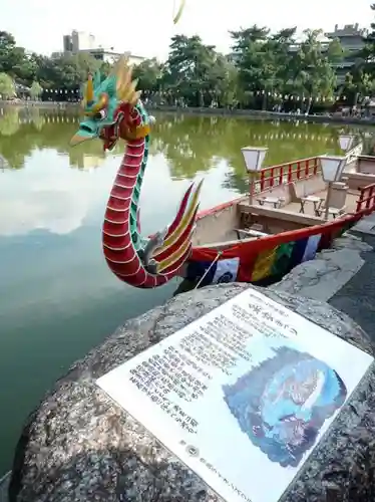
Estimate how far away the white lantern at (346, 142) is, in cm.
796.5
